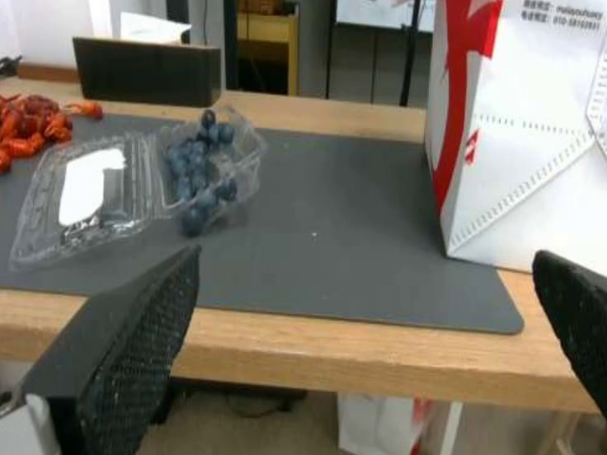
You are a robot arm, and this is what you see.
Guess how far the lid at (x=83, y=191) is from the lens. [centimetres] A rough figure will do. Digits only. -> 36
Report the depth value at the spot at (x=426, y=436). [centimetres] A rough figure will do. Digits only. -> 110
Estimate how far from the lens the spot at (x=385, y=355) is. [centimetres] A rough figure will do. Digits only. -> 25
